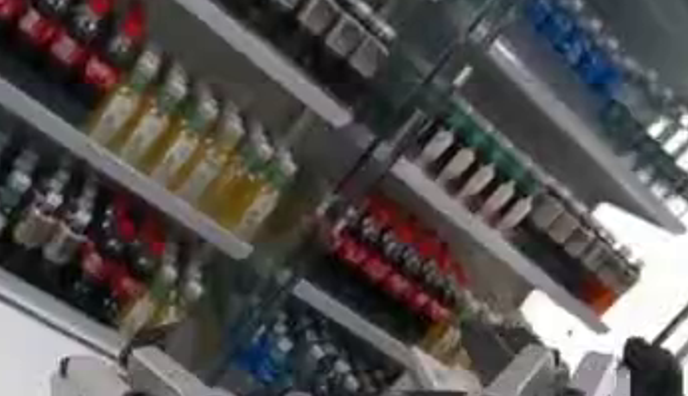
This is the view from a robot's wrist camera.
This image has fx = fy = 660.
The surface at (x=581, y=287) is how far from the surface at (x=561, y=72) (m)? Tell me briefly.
0.62 meters
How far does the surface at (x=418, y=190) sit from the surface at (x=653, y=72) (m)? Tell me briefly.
About 0.69 meters apart.
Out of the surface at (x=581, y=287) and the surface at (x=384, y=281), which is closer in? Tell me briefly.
Closer: the surface at (x=384, y=281)
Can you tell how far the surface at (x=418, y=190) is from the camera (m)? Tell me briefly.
About 1.53 meters from the camera.
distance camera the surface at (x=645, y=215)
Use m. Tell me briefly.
The camera is 1.95 meters from the surface at (x=645, y=215).
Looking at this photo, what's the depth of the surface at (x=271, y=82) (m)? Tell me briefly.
Around 1.72 meters.
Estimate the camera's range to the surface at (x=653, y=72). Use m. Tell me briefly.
That's 1.69 meters.
